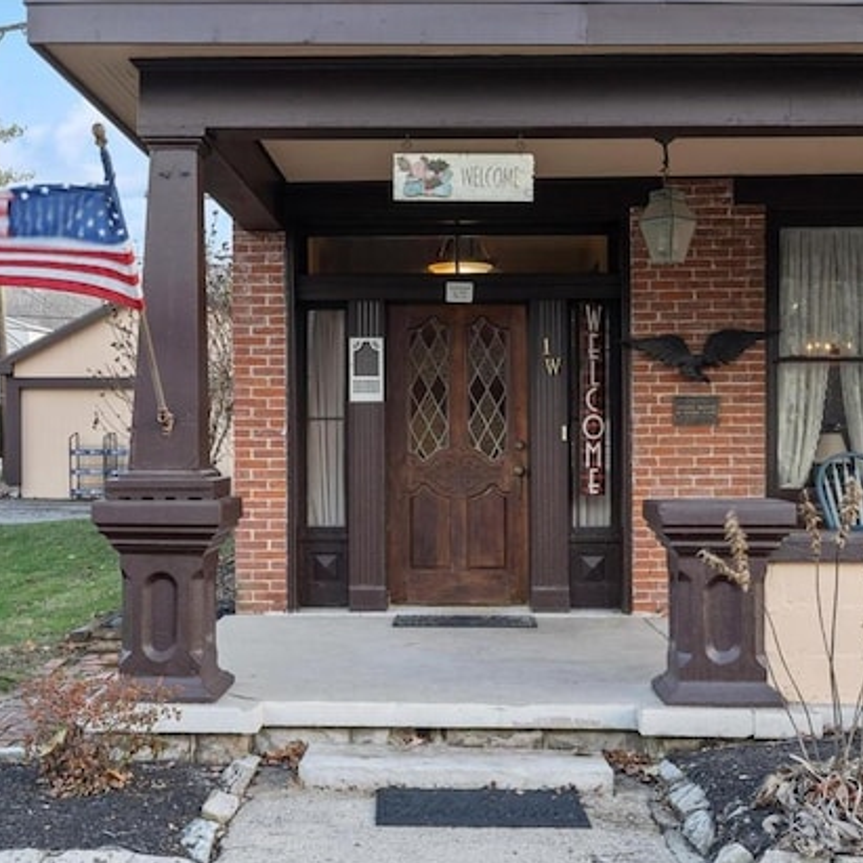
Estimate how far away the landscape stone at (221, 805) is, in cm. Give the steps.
Endpoints: (205, 801), (236, 813)
True span: about 12.0 cm
Apparent span = sqrt((236 - 205)^2 + (813 - 801)^2) = 33 px
Focal length: about 1090 px
Distance from the camera = focal length * true span / apparent span = 1090 * 12.0 / 33 = 396.4 cm
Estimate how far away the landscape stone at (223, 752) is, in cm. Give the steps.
Endpoints: (194, 750), (252, 750)
True span: about 24.3 cm
Apparent span = 252 - 194 = 58 px
Distance from the camera = focal length * true span / apparent span = 1090 * 24.3 / 58 = 456.7 cm
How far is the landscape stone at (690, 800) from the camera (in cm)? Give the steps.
Endpoints: (667, 803), (704, 792)
True span: about 14.3 cm
Apparent span = sqrt((704 - 667)^2 + (803 - 792)^2) = 39 px
Distance from the camera = focal length * true span / apparent span = 1090 * 14.3 / 39 = 399.7 cm
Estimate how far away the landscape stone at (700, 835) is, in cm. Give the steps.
Endpoints: (702, 809), (702, 856)
True span: about 16.2 cm
Apparent span = 856 - 809 = 47 px
Distance from the camera = focal length * true span / apparent span = 1090 * 16.2 / 47 = 375.7 cm
